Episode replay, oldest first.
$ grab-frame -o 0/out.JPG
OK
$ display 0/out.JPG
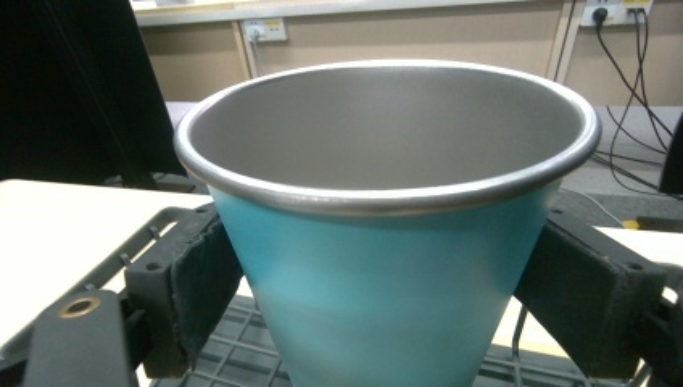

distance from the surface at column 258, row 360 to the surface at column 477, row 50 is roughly 1308 mm
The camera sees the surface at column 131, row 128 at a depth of 1297 mm.
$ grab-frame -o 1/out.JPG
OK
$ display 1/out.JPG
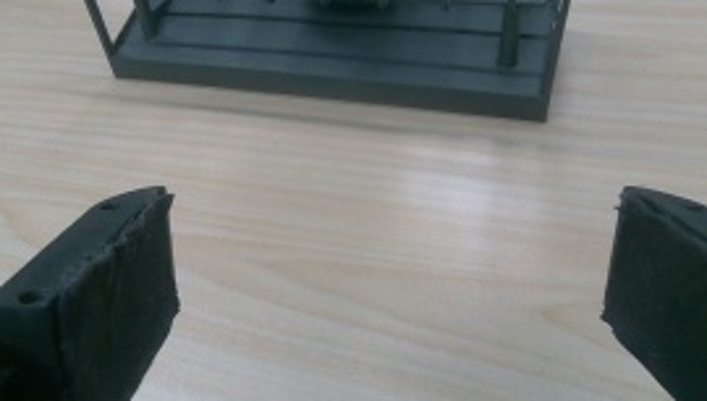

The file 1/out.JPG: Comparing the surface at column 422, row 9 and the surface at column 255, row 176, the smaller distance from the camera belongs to the surface at column 255, row 176.
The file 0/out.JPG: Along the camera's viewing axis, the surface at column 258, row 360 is 184 mm out.
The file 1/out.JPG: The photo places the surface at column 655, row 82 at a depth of 268 mm.
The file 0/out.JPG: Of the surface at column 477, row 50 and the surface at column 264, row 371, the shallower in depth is the surface at column 264, row 371.
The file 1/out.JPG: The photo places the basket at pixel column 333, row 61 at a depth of 272 mm.
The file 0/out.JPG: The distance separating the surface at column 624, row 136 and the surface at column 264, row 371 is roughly 2167 mm.
